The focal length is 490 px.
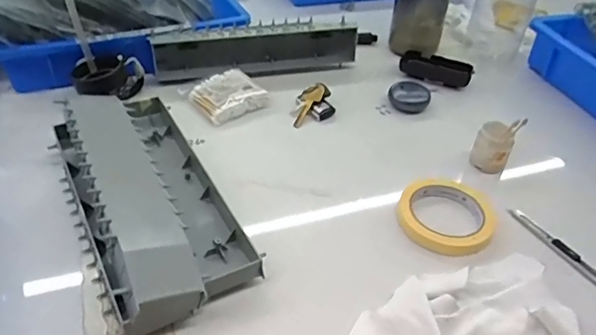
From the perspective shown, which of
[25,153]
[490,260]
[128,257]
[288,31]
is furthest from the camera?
[288,31]

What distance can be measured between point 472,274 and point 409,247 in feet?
0.23

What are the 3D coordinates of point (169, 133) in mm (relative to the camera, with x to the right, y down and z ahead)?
(-165, -44, 635)

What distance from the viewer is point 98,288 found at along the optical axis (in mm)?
449

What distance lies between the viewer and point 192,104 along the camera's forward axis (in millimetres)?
684

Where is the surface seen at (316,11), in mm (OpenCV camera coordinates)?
(37, -319, 1008)

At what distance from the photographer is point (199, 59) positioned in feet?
2.48

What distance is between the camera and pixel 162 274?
1.307 feet

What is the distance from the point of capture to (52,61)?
68.1cm

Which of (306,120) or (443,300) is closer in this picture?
(443,300)

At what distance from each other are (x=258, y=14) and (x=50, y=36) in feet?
1.51

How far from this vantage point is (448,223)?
549 millimetres

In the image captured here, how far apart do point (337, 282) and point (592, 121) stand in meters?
0.47

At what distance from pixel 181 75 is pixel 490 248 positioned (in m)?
0.49

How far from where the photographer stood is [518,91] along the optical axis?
2.493 feet

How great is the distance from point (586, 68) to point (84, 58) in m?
0.71

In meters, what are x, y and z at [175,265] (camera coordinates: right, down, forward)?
(-0.101, 0.081, 0.406)

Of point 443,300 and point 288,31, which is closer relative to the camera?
point 443,300

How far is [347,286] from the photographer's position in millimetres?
492

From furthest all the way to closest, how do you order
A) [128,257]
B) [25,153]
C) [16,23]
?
[16,23]
[25,153]
[128,257]

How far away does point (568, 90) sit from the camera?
0.75 metres

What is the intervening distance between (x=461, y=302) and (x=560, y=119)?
39.5cm

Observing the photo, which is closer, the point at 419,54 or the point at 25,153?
the point at 25,153
